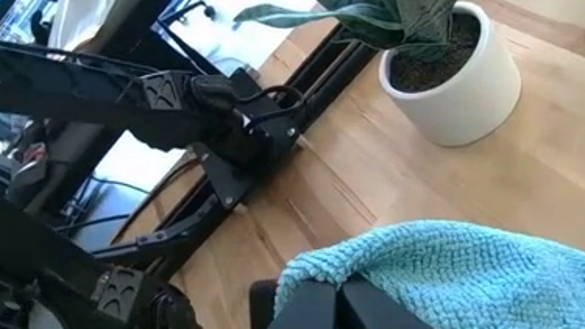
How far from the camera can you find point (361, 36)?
391 mm

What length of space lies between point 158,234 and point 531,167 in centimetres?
41.5

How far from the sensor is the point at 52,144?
956mm

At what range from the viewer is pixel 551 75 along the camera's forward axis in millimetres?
422

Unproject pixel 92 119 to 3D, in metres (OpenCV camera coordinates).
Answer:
(-0.172, -0.038, 0.438)

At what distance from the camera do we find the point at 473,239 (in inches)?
4.73

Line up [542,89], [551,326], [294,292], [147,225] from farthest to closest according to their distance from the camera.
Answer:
[147,225], [542,89], [551,326], [294,292]

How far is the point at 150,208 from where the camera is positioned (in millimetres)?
744

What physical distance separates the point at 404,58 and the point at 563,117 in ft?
0.447

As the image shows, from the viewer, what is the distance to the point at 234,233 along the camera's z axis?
1.939 ft

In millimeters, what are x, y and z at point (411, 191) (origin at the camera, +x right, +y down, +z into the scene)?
(106, 24, 454)

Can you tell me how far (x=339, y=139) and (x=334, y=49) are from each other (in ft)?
0.441

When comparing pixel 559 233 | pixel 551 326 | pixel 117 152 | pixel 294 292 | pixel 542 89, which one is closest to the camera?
pixel 294 292

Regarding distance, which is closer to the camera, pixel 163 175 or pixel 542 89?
pixel 542 89

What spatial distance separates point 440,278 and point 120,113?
39.3 centimetres

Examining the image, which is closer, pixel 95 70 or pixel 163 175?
pixel 95 70

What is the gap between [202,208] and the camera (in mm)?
614

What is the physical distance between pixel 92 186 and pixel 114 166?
64 mm

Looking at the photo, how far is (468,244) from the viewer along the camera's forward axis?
0.392ft

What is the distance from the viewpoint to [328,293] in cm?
9.1

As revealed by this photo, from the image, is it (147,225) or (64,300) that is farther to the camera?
(147,225)

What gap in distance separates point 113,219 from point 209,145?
1.043ft

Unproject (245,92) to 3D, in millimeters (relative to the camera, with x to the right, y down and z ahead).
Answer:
(-58, -87, 637)
